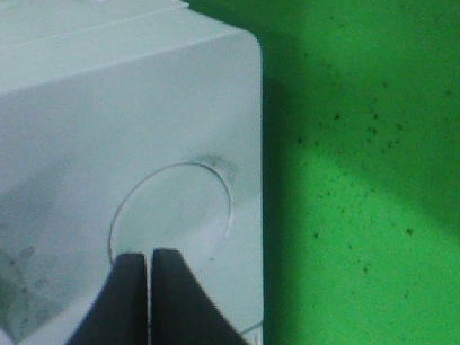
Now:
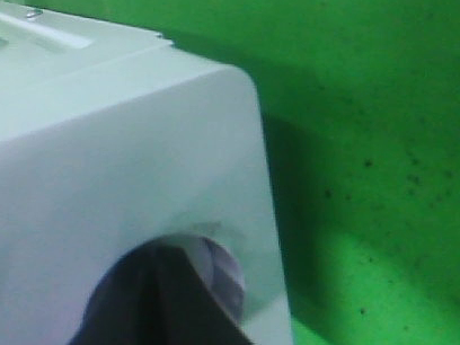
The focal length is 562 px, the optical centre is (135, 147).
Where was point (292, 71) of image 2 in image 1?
[283, 38]
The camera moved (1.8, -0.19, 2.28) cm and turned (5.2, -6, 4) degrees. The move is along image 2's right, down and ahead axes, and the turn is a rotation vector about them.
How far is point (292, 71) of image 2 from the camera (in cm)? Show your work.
In image 1: (283, 38)
Lens distortion: small
With the camera's turn undone = (283, 38) rotated by (-5.2, 6, -4) degrees = (339, 75)
Shift in x = 339 − 292 = 47 px
Pixels from centre = 339 − 135 = 204 px
Depth = (focal length × move right − pixels from centre × move ahead) ÷ shift = (562 × 1.8 − 204 × 2.28) ÷ 47 = (1011.6 − 465.12) ÷ 47 = 546.48 ÷ 47 = 11.6 cm
